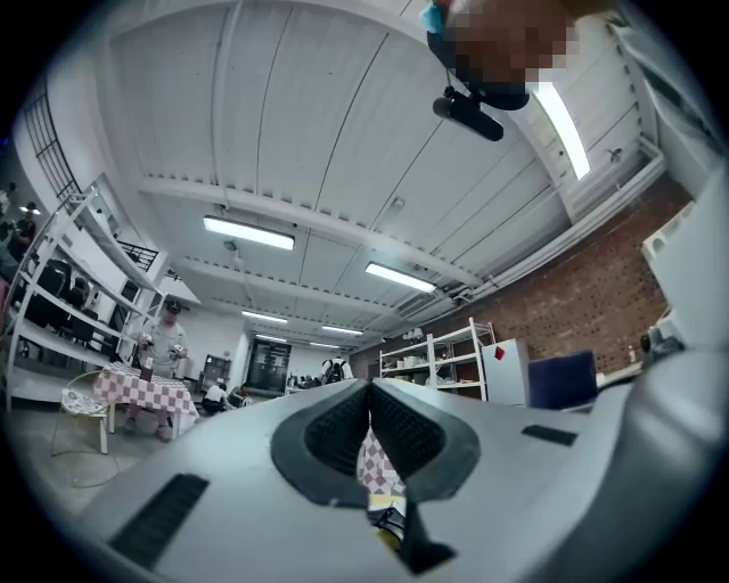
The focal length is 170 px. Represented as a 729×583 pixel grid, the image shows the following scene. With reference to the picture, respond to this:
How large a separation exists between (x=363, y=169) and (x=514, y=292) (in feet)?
9.922

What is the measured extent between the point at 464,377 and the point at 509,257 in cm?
238.4

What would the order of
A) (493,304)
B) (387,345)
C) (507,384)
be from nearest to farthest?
(507,384)
(493,304)
(387,345)

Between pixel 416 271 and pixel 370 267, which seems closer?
pixel 370 267

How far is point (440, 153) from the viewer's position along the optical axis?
129.9 cm

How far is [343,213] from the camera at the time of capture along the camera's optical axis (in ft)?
6.512

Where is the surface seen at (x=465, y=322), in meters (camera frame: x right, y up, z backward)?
(2.021, -0.608, -3.221)

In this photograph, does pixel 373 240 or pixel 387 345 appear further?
pixel 387 345

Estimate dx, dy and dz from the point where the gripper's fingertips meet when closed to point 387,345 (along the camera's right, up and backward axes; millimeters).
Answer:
(666, -1635, -5253)

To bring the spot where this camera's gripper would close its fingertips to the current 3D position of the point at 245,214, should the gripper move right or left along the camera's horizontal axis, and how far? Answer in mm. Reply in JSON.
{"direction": "left", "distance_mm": 1645}

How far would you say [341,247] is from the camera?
251.7 centimetres

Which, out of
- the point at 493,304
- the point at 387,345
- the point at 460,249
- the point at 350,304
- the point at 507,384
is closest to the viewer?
the point at 507,384

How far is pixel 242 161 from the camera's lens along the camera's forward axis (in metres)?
1.295

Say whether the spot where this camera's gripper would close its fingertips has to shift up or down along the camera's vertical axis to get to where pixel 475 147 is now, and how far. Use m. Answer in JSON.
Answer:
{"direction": "up", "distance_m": 1.459}

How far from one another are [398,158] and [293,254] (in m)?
2.072

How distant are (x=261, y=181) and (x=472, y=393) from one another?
14.858 ft

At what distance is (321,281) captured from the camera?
3352mm

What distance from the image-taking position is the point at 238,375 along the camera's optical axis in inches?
173.79

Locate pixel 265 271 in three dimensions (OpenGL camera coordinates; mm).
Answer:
(-1976, 427, -3065)

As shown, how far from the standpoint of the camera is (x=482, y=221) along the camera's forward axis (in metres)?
1.941

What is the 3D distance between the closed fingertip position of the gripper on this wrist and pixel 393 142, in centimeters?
185.2

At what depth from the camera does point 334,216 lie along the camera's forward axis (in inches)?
79.44

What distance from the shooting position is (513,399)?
158.8 cm

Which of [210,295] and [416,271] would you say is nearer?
[416,271]

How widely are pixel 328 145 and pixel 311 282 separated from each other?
2.548 m

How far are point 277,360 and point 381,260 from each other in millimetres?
4810

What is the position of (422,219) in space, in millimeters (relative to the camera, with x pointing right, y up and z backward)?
(697, 940, -2016)
